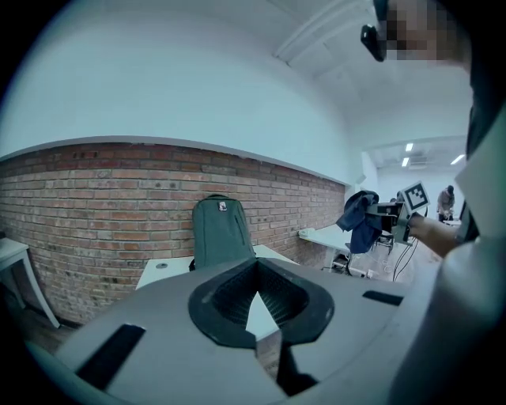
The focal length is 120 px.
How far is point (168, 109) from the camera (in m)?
0.432
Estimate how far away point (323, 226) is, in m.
1.447
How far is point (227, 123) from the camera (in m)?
0.602
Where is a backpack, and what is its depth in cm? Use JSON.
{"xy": [220, 228], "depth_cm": 55.3}
